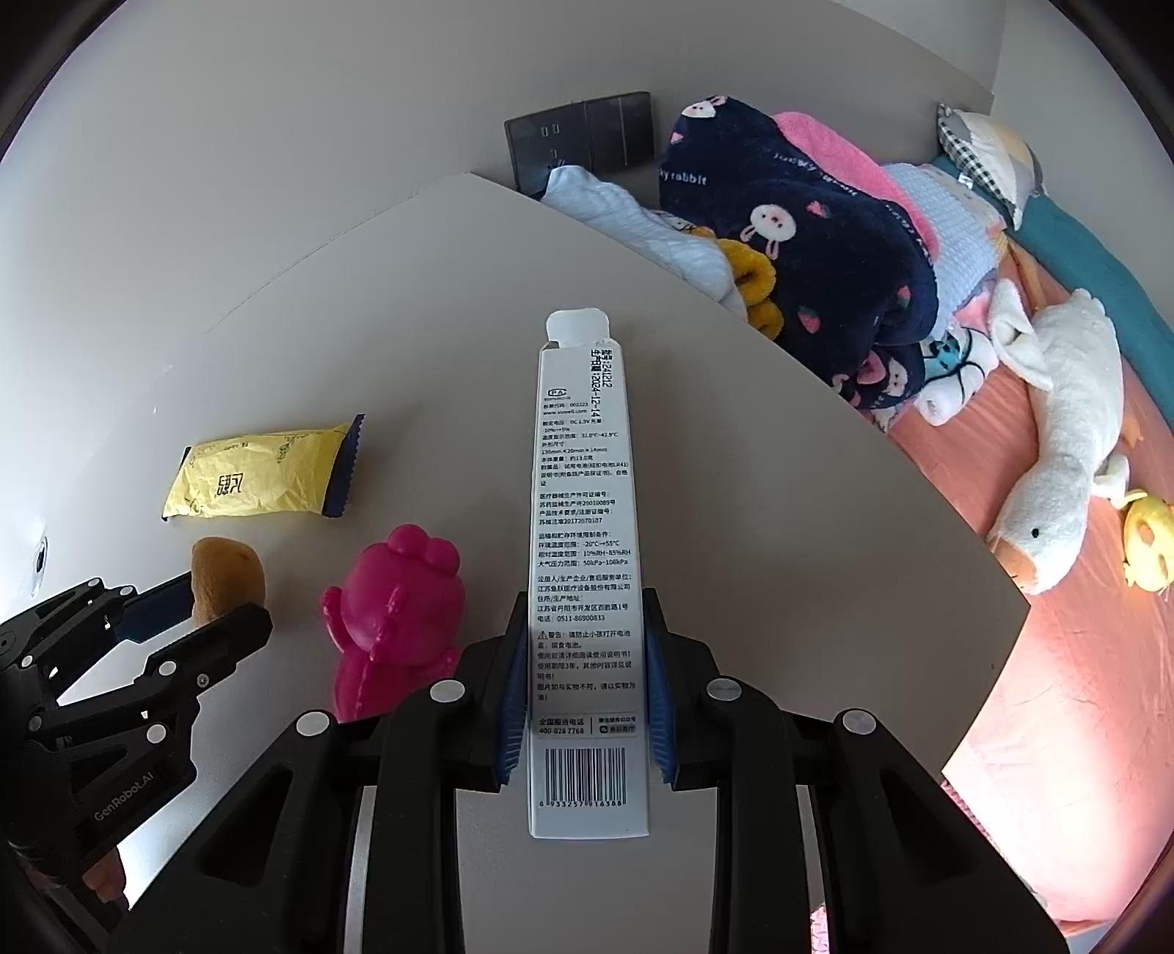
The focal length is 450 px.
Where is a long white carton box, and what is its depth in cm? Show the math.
Position in the image: (582, 557)
Edges: (530, 575), (639, 572)
Span in the image = sqrt((639 - 530)**2 + (575 - 572)**2) = 109 px
Physical span ~ 2.6 cm
Distance = focal length * physical span / span in the image = 450 * 2.6 / 109 = 10.7 cm
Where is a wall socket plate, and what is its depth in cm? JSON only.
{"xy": [579, 136], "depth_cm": 33.6}
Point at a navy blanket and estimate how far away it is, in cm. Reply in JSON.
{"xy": [807, 243], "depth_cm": 28.3}
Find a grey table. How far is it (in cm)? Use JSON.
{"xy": [771, 529], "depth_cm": 15.0}
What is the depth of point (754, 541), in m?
0.148
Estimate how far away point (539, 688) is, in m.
0.096
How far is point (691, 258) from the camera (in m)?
0.267
